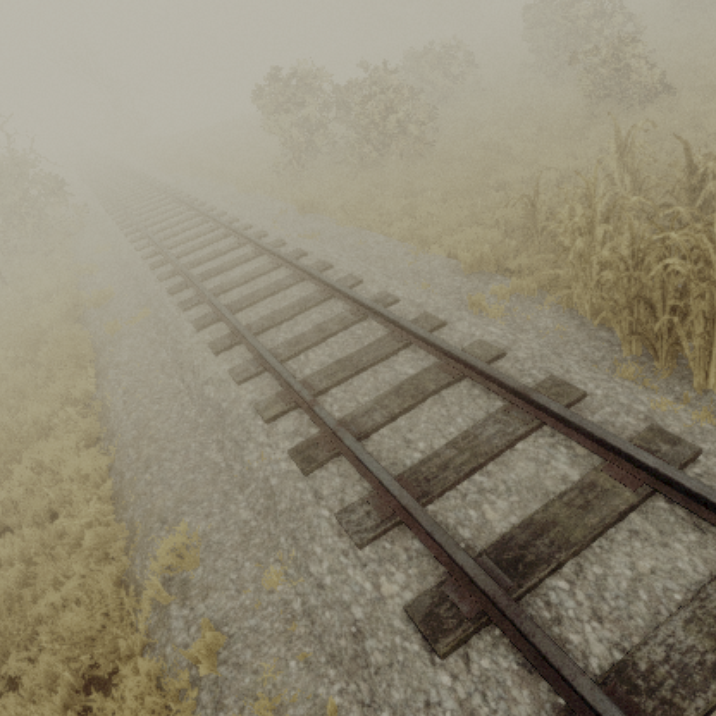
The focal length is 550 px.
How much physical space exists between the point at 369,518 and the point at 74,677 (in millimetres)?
2822

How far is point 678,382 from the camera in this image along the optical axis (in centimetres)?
525

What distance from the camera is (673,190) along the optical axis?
654 centimetres

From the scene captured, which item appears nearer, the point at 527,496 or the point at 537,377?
the point at 527,496

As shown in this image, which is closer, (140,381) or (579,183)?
(140,381)

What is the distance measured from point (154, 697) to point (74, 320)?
32.1 ft

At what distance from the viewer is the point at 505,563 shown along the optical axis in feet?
13.0

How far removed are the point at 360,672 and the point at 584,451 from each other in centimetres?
240

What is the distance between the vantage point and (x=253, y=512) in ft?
17.3

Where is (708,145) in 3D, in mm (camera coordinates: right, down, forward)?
(6887, -4228, 10778)

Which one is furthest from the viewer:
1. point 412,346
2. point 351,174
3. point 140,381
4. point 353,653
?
point 351,174

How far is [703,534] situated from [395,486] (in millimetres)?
2106

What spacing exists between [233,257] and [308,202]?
2.85 m

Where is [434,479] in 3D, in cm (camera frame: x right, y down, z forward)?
(63, 99, 476)

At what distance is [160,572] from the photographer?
188 inches

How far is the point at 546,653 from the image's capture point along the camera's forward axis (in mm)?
3275

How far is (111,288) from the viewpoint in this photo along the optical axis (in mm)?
11367

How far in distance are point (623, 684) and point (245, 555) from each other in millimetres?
2924

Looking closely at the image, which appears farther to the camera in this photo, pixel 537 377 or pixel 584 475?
pixel 537 377

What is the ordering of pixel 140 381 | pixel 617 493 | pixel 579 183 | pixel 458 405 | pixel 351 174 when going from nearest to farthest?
pixel 617 493
pixel 458 405
pixel 140 381
pixel 579 183
pixel 351 174

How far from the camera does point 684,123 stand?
38.1ft

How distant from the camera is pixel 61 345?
927 cm

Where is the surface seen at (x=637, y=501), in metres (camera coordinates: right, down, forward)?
(1.98, 1.00, 4.11)
